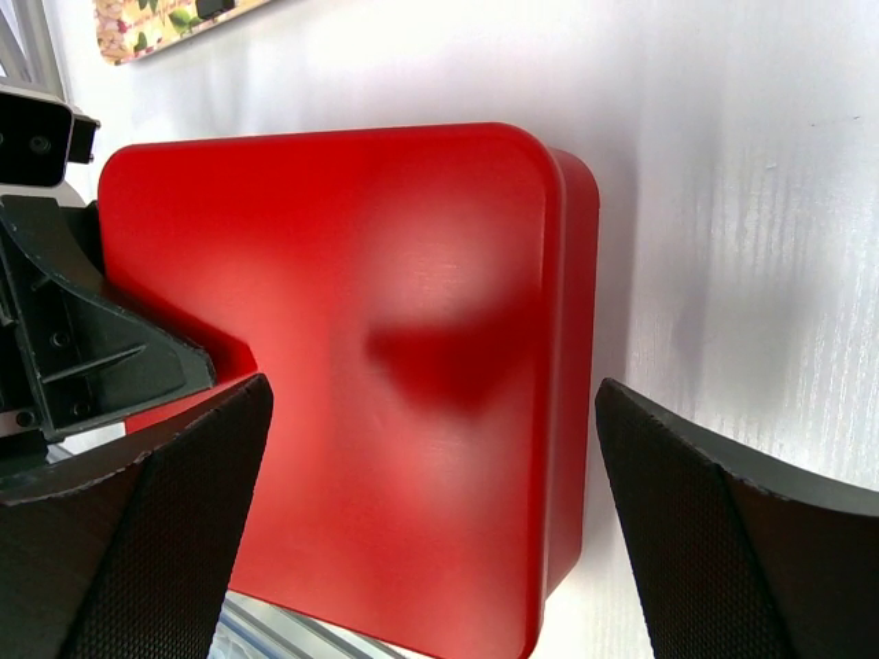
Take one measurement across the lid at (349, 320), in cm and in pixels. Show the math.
True size ≈ 17.5 cm
Endpoints: (349, 132), (349, 628)
Size in the image = 628 − 132 = 496 px
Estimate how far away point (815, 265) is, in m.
0.16
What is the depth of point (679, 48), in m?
0.18
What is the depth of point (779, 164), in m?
0.16
